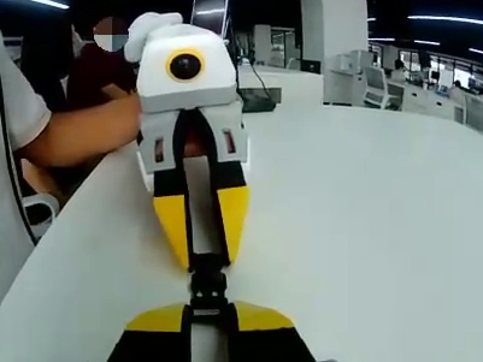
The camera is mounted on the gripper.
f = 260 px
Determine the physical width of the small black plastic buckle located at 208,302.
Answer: 20 mm
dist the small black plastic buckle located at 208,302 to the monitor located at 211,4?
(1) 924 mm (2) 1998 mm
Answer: 1
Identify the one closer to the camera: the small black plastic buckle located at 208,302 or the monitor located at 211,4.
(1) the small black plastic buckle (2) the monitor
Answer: 1
